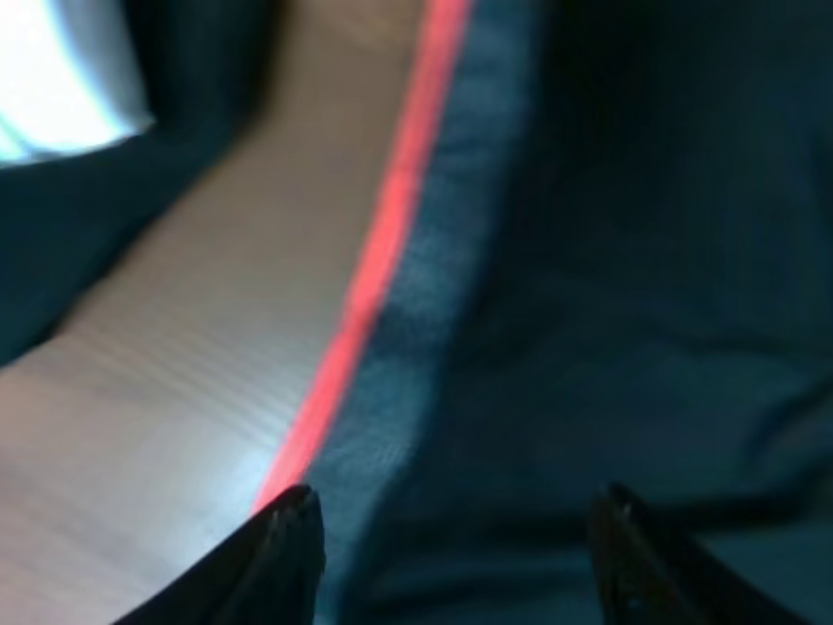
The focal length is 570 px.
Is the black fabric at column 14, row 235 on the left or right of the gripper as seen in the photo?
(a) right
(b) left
b

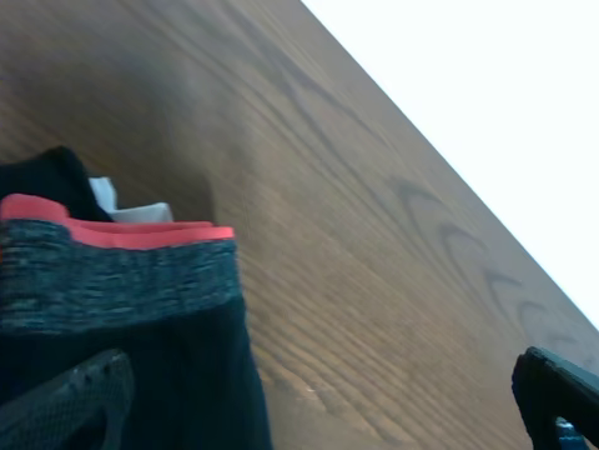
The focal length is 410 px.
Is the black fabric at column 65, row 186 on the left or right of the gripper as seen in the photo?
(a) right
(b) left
b

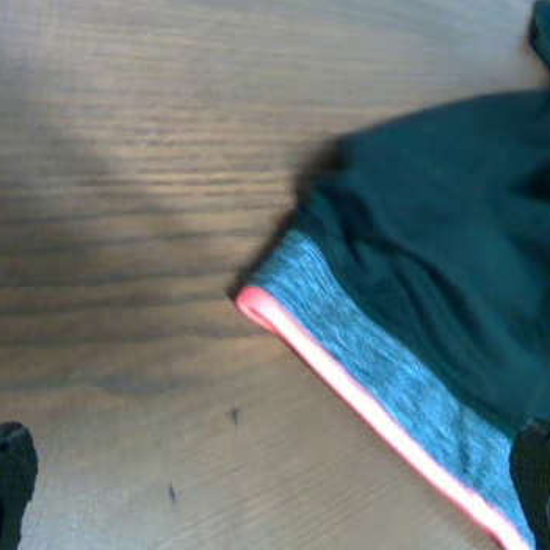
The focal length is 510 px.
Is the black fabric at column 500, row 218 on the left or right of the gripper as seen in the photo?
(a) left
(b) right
b

